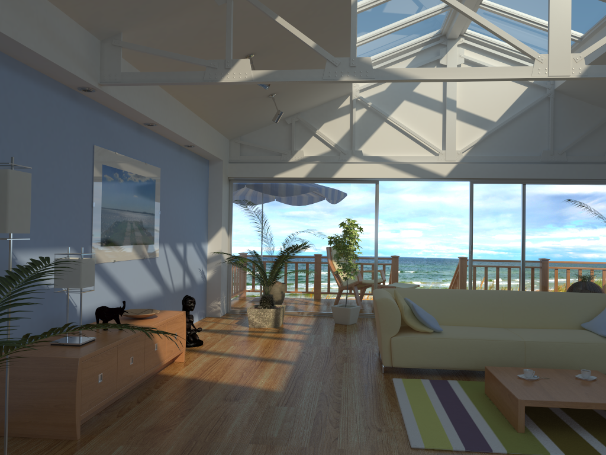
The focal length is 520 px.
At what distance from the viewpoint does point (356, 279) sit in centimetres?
761

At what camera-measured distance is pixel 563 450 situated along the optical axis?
9.39ft

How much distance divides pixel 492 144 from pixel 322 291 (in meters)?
3.20

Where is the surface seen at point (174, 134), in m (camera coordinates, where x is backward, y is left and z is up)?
(-5.49, 1.34, 0.97)

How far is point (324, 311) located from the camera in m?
7.64

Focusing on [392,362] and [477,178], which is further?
[477,178]

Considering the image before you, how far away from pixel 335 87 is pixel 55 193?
14.4 feet

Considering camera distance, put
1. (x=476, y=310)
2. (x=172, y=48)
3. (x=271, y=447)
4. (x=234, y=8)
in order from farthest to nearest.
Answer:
(x=476, y=310) > (x=172, y=48) > (x=234, y=8) > (x=271, y=447)

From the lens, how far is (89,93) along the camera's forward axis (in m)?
3.93

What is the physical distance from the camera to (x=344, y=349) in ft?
17.7

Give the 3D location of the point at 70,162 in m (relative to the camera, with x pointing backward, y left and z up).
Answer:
(-3.80, 1.69, 0.47)

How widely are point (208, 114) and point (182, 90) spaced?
984 millimetres

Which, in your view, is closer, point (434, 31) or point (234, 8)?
point (234, 8)

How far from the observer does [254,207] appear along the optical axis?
7771 millimetres

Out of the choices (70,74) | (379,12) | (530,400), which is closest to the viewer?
(530,400)

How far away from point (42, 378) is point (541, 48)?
6.96 metres

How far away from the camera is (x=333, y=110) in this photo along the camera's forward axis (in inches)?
301

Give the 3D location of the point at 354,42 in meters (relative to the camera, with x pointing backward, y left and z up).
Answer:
(-3.63, -0.35, 1.28)

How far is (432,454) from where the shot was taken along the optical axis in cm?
281

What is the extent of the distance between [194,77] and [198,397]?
2.28 meters

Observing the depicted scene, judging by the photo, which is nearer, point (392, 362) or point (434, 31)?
point (392, 362)

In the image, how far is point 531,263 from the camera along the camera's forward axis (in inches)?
288

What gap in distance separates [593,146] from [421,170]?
2390 mm
